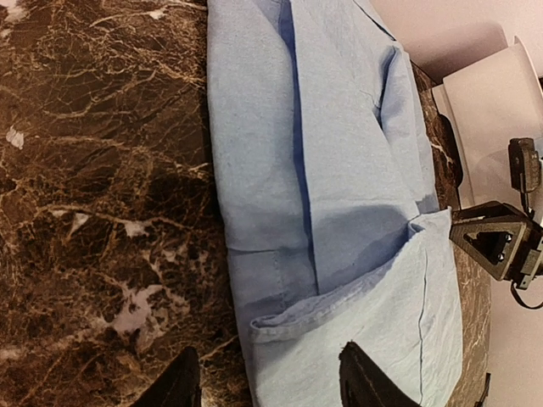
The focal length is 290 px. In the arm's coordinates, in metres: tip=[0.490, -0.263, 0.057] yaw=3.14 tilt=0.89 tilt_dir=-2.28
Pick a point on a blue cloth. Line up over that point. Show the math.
Blue cloth: pixel (340, 253)
Spot straight below the gripper: (218, 338)
Gap right in the picture ≈ 0.060 m
Gap up in the picture ≈ 0.039 m
Picture right, in the arm's axes = (cos(yaw), sin(yaw)) = (cos(3.14), sin(3.14)) = (-1.000, 0.002)
Picture up, in the arm's axes = (-sin(yaw), cos(yaw)) = (-0.002, -1.000)
Move = gap right * picture right + gap up * picture up = 0.060 * (-1.000, 0.002) + 0.039 * (-0.002, -1.000) = (-0.060, -0.039) m
Goal = tip + move = (0.490, -0.263) + (-0.060, -0.039) = (0.430, -0.302) m
Length of the move = sqrt((-0.060)^2 + (-0.039)^2) = 0.072 m
Lined up before moving (within 0.02 m)? 0.072 >= 0.02, so no
